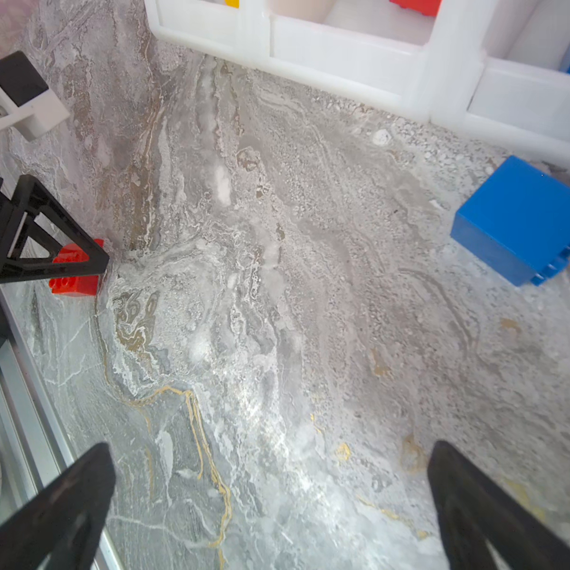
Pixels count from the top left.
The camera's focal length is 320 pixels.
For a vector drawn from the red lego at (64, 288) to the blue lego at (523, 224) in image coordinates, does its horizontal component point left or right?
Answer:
right
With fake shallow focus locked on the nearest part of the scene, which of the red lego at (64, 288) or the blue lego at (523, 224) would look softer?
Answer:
the red lego
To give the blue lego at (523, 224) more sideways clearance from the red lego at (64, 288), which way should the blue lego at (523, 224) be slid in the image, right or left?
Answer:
right
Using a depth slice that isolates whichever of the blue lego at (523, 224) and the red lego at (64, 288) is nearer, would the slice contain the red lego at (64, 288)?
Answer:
no
